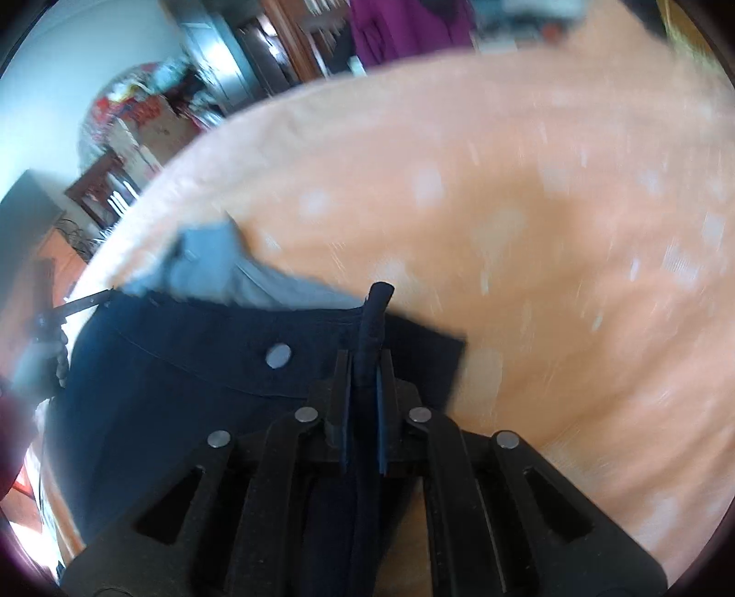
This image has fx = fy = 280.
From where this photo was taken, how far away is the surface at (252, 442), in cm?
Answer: 6.9
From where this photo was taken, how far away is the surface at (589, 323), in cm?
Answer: 10.7
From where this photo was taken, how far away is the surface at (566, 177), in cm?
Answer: 16.4
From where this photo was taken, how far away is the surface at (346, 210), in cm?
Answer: 22.2
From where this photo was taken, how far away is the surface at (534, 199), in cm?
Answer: 16.3
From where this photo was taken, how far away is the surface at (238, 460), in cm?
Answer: 6.2
